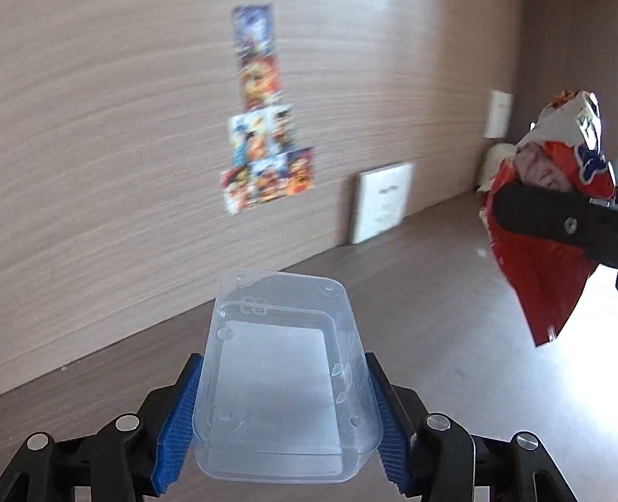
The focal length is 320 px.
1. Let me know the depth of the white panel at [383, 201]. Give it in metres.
0.353
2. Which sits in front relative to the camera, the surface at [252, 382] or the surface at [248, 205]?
surface at [252, 382]
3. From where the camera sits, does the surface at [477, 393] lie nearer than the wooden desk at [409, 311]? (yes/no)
Yes
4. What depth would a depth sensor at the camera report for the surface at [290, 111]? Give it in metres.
0.237
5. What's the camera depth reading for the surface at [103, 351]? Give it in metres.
0.229
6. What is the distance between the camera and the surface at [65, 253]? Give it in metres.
0.177
